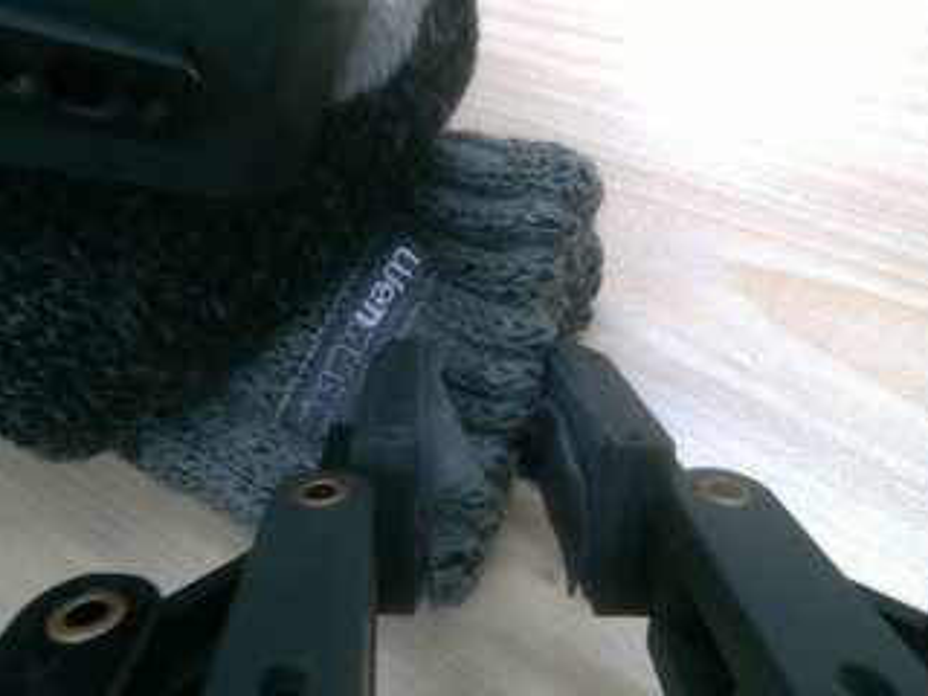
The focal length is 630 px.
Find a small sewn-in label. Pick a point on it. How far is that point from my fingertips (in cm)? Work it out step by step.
Where the fingertips would meet: at (475, 384), depth ~ 11.2 cm
Small sewn-in label: at (372, 311), depth ~ 10.1 cm
Forward = object depth - fingertip depth = 10.1 - 11.2 = -1.1 cm
Right of the fingertips ~ -1.7 cm
Down from the fingertips ~ -1.2 cm
Total distance = sqrt(forward**2 + right**2 + down**2) = sqrt((-1.1)**2 + (-1.7)**2 + (-1.2)**2) = 2.4 cm
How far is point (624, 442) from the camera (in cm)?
7.1
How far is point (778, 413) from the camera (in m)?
0.123
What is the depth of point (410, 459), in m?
0.071
